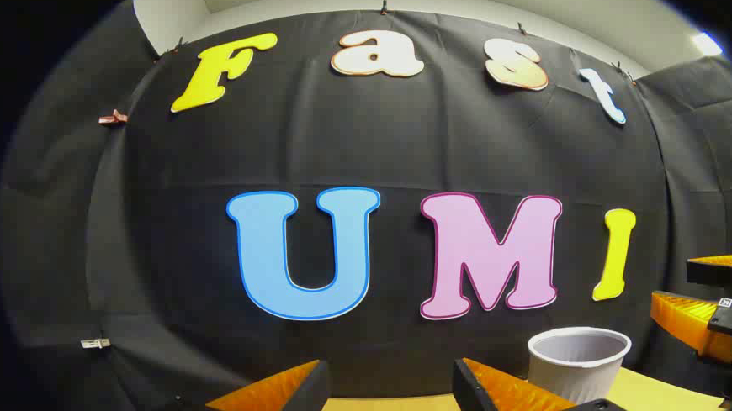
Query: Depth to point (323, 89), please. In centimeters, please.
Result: Approximately 52.6 cm
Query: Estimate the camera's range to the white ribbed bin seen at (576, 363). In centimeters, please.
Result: Approximately 24.2 cm
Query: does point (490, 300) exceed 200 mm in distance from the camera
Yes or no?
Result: Yes
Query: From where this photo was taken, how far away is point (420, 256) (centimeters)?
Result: Approximately 45.9 cm
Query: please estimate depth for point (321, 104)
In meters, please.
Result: Approximately 0.516 m
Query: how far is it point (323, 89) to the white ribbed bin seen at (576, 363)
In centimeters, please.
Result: Approximately 74.0 cm
